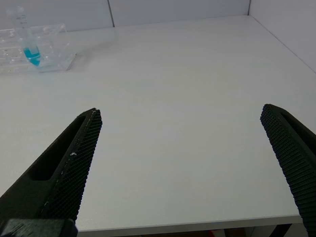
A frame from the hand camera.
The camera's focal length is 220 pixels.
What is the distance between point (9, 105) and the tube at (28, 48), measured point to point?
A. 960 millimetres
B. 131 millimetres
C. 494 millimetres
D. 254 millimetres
B
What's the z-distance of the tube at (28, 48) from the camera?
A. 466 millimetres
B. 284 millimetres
A
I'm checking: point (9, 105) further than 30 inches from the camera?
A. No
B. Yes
A
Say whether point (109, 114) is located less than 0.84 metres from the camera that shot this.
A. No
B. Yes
B
